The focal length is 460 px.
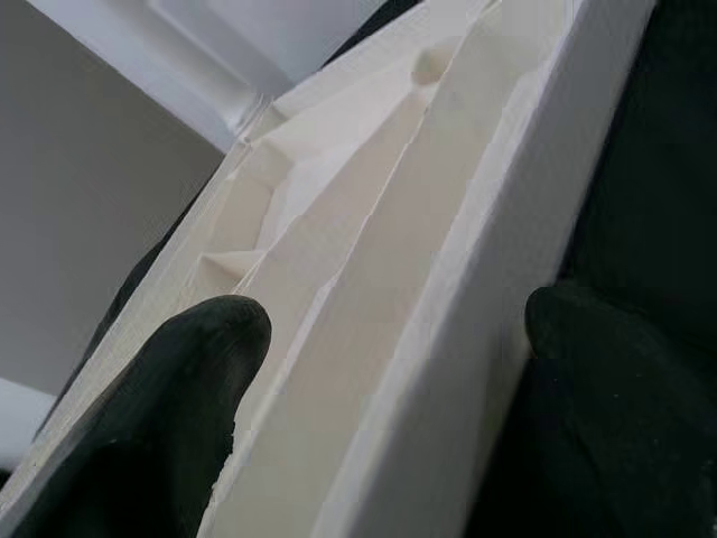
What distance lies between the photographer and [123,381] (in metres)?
0.064

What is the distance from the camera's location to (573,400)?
82 millimetres

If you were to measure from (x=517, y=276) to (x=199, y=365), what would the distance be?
7.6cm

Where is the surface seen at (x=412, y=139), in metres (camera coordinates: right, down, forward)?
(0.018, -0.040, 0.146)

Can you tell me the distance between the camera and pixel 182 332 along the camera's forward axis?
73 mm

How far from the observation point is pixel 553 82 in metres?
0.127

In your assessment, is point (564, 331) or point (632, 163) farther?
point (632, 163)

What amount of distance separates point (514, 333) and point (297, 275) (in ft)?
0.315

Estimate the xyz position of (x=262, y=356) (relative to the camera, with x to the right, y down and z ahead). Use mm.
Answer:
(-21, 20, 99)

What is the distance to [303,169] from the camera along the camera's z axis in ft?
1.072

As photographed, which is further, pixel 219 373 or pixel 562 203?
pixel 562 203

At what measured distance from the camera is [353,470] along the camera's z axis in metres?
0.088

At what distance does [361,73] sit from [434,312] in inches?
7.94

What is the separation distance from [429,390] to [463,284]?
0.025 meters

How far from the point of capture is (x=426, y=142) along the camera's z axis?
146 mm

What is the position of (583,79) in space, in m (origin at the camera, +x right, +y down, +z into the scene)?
(0.066, -0.054, 0.132)

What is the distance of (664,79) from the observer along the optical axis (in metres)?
0.134

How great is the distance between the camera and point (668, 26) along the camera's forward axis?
145mm

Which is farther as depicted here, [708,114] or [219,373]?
[708,114]

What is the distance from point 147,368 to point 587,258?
0.104 meters

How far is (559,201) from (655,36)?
2.94 inches
